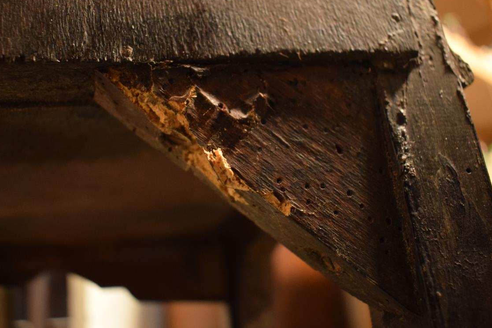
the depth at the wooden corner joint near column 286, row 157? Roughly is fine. 7 inches
